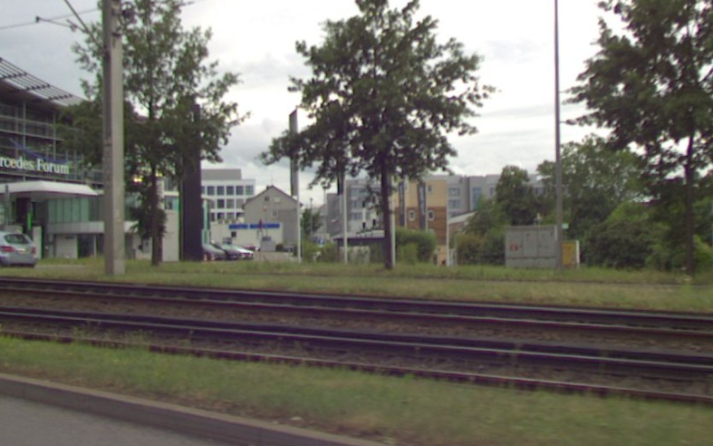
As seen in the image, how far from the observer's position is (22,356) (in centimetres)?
959

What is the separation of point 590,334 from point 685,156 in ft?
57.9

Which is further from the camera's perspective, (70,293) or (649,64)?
(649,64)

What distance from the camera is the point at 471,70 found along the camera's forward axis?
30954 millimetres

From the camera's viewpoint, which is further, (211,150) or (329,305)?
(211,150)

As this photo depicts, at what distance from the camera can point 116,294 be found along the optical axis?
18.4 meters

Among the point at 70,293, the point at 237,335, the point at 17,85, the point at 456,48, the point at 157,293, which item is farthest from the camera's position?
the point at 17,85

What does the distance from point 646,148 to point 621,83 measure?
3.58m

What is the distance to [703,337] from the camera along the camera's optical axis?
10.8 metres

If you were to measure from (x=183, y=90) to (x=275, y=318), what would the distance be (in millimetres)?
24039

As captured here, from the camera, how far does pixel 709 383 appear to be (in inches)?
352

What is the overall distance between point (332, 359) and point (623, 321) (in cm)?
438

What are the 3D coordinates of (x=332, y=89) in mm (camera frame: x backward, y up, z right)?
(-30768, 4411, -813)

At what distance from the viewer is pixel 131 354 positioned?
450 inches

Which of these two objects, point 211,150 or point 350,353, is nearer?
point 350,353

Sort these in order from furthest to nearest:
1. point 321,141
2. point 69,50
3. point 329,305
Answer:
point 69,50 > point 321,141 > point 329,305

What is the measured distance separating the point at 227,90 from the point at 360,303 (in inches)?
913

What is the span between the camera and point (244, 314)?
47.9ft

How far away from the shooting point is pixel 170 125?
34468 mm

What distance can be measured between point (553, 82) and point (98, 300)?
17523mm

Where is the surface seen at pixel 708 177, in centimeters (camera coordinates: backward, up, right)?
(-2779, 135, 1066)

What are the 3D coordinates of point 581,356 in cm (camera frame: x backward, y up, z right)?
(-1048, -150, 258)

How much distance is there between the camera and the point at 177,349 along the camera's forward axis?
1100 centimetres
